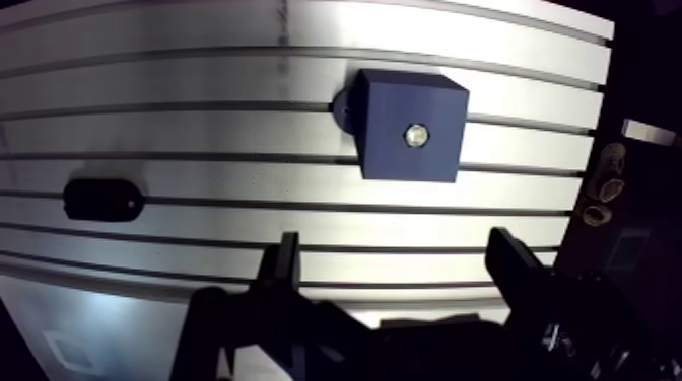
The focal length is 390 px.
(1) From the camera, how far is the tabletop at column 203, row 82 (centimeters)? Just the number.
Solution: 32.6
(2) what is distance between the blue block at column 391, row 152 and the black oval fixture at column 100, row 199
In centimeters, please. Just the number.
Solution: 29.6
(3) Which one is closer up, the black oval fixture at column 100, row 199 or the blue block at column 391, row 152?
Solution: blue block
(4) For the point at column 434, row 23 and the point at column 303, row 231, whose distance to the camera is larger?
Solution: point at column 303, row 231
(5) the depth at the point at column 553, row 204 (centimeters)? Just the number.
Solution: 38.4
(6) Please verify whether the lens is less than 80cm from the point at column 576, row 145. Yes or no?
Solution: Yes
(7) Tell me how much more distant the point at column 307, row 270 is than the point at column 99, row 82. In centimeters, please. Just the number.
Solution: 9.9
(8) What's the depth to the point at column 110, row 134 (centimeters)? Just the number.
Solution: 34.6
